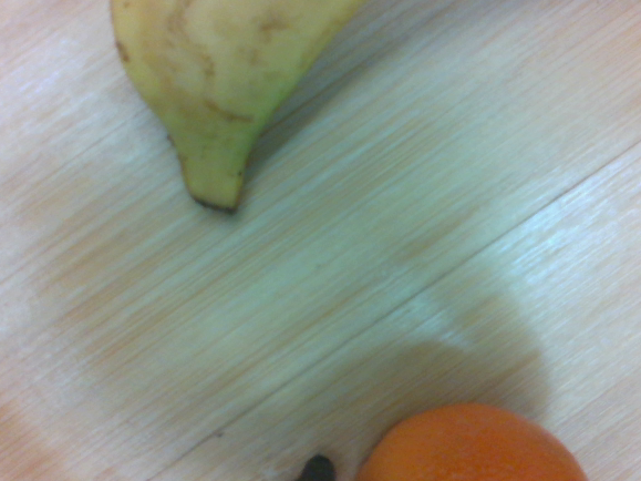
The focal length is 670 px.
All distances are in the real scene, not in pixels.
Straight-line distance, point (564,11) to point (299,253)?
~7.9 centimetres

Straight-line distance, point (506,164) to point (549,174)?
~1.1 centimetres

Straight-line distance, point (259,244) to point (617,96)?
~8.8 centimetres

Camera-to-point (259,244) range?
14.8 centimetres from the camera.

